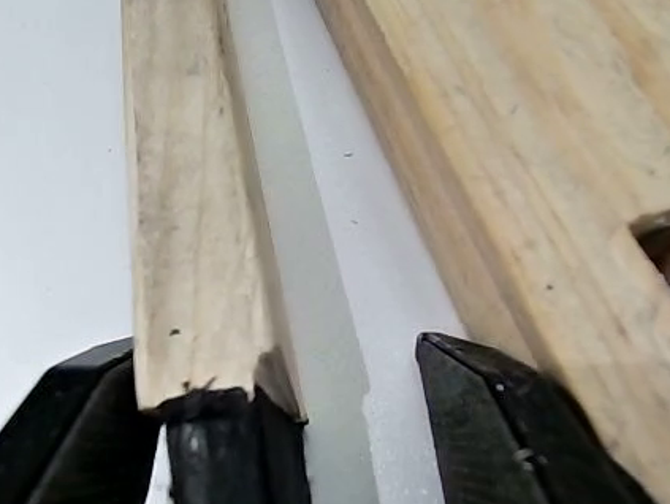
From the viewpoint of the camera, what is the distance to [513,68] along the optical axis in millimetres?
105

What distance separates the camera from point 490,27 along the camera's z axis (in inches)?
4.40

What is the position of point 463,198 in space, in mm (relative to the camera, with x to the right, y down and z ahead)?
(22, -9, 88)

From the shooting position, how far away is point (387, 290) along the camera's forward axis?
11.6 centimetres

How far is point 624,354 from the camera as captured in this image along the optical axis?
69 millimetres

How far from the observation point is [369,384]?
10.4 centimetres

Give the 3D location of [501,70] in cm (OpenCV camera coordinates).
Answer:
(3.3, -3.6, 10.5)

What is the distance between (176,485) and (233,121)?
0.226 feet

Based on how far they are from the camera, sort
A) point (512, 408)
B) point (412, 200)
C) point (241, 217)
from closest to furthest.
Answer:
point (512, 408)
point (241, 217)
point (412, 200)

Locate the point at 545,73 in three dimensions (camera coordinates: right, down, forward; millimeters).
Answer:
(41, -34, 103)

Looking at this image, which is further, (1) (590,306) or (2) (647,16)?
(2) (647,16)

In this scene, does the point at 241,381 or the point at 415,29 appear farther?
the point at 415,29

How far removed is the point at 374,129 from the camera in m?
0.14

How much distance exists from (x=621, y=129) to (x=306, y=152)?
80 mm

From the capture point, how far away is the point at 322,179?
0.14 m

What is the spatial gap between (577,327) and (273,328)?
0.148 ft

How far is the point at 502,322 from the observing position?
3.26 inches

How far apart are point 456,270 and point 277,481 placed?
0.05 metres

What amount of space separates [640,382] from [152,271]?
75mm

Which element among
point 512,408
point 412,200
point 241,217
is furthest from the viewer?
point 412,200

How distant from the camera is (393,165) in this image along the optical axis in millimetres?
131

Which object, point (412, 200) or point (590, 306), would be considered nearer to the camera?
point (590, 306)
